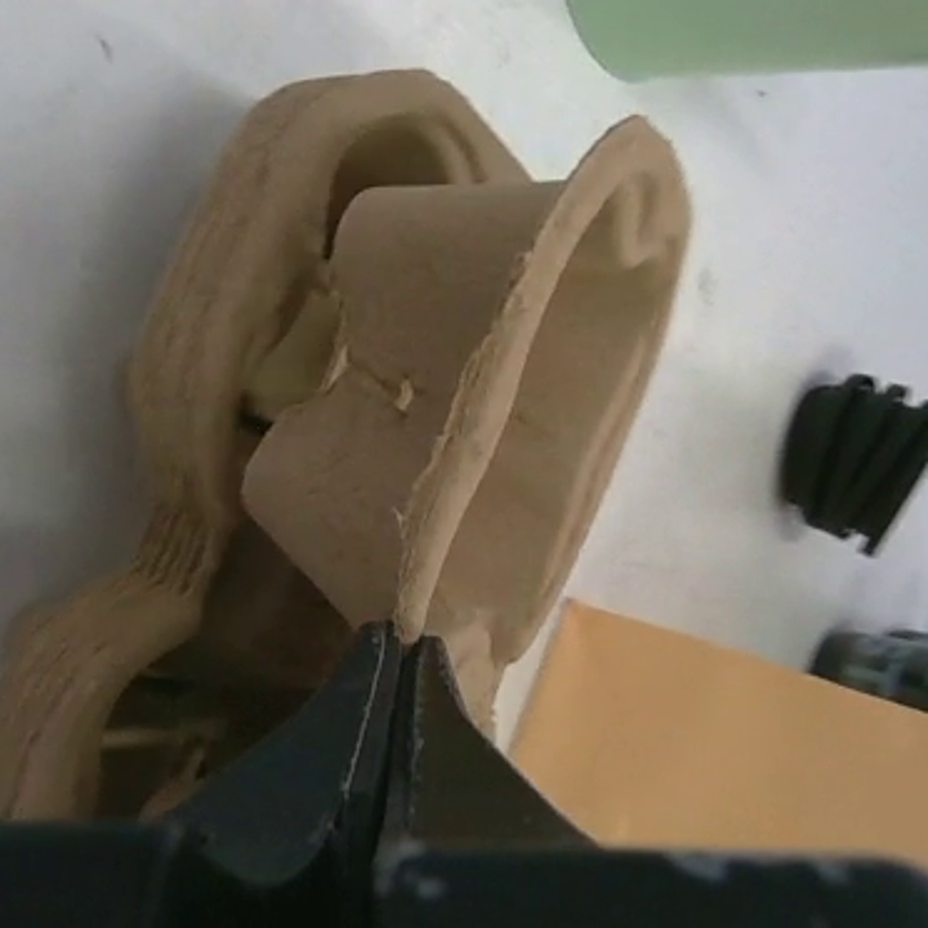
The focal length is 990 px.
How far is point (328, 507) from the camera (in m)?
0.167
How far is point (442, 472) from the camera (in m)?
0.146
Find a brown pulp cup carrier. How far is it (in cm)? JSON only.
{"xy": [430, 328], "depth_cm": 15.9}
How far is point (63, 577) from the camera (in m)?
0.228
